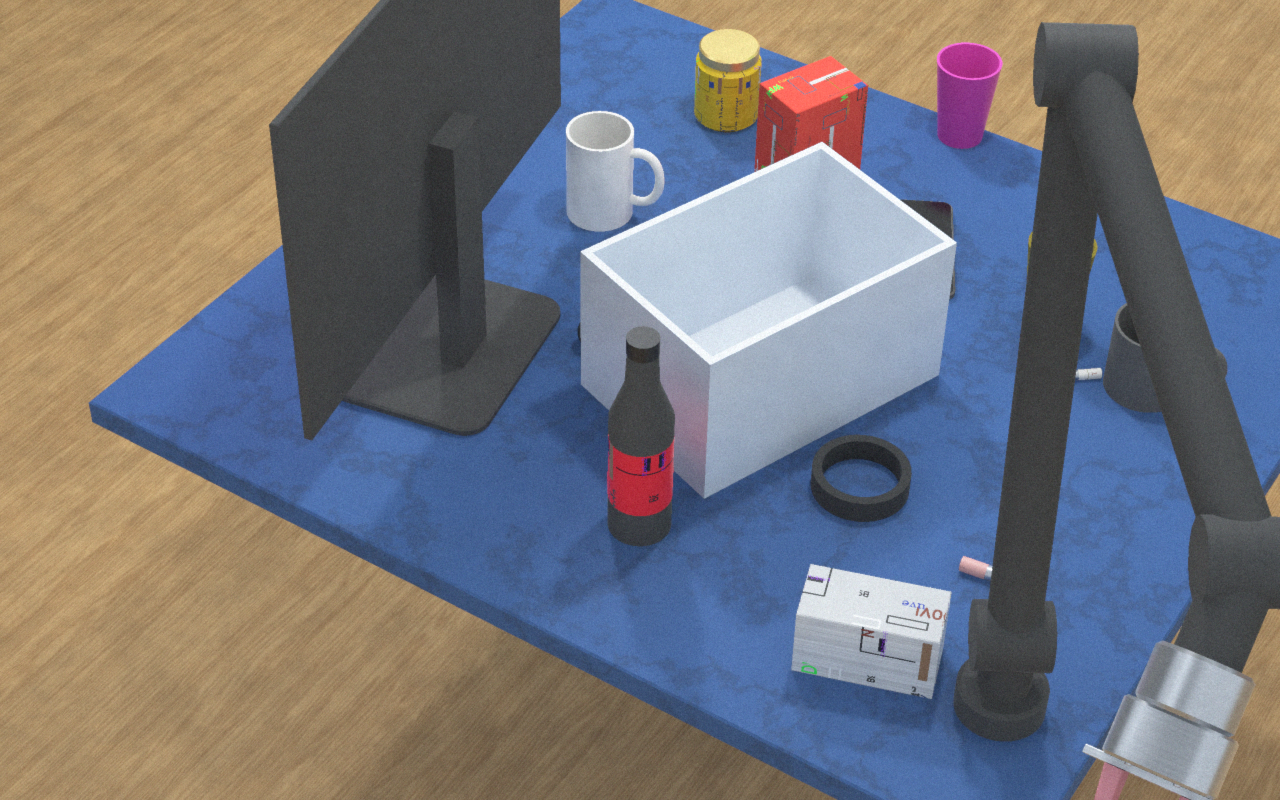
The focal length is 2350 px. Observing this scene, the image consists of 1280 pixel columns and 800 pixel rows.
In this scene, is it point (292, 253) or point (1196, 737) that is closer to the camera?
point (1196, 737)

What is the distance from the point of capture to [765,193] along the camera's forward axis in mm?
2349

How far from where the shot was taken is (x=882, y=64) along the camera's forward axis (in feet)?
12.676

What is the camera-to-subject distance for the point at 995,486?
2253 mm

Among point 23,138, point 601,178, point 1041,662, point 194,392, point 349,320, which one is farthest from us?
point 23,138

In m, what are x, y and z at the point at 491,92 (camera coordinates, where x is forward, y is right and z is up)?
(2.295, -0.145, 0.300)

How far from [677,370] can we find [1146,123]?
5.920 ft

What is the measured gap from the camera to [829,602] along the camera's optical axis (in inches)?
80.25

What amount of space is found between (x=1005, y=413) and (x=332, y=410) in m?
0.669

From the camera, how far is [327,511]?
2215 mm

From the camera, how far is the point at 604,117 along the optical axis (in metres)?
2.515

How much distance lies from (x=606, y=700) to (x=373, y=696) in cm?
28.2

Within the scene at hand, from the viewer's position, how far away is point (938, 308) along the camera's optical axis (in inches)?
90.57

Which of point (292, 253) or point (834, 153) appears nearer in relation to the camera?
point (292, 253)

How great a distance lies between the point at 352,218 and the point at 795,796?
1.025 meters

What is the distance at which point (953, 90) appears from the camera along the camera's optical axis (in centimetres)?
259.5

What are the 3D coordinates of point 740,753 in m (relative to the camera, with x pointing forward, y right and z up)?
(2.798, 0.119, -0.420)
